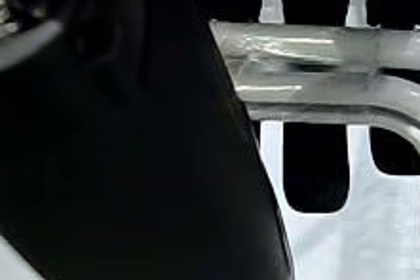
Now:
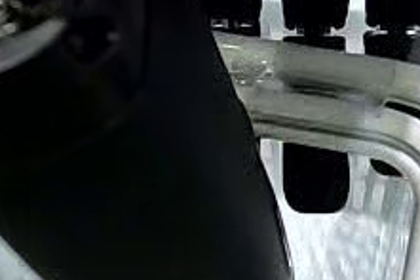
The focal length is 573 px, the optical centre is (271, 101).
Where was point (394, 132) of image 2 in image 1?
moved
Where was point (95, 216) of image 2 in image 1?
on the gripper
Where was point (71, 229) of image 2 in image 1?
on the gripper
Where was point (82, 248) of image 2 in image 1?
on the gripper
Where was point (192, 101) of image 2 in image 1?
on the gripper
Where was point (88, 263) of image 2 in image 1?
on the gripper
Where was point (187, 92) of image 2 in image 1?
on the gripper
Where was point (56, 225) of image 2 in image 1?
on the gripper
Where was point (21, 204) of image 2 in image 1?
on the gripper
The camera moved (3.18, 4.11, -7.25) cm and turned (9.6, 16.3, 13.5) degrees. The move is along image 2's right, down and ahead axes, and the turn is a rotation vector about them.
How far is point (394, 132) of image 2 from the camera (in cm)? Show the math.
Same point in image 1: it moved, so can't triangulate
Estimated depth: about 11.1 cm
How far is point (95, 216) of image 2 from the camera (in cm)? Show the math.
Same point in image 1: it moves with the camera, so can't triangulate
Estimated depth: about 6.6 cm
